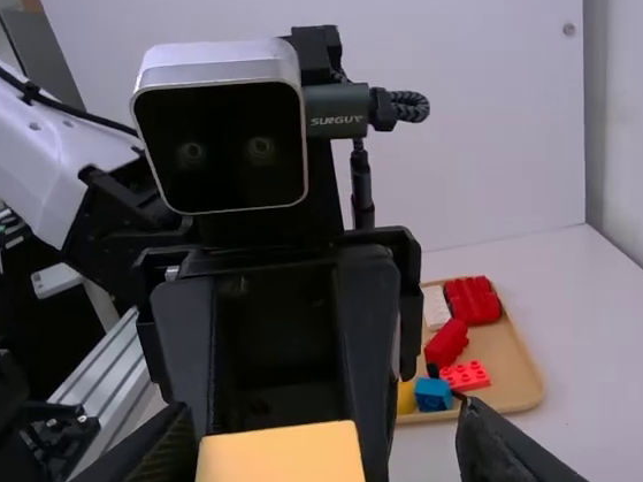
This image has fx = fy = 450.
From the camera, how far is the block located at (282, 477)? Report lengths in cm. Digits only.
8.3
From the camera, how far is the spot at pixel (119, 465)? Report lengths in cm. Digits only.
6.5
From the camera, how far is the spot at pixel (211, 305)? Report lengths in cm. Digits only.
13.1
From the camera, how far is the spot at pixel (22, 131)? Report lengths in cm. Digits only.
22.4
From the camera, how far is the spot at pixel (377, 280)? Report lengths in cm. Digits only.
13.6
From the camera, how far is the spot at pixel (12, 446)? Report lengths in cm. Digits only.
38.7
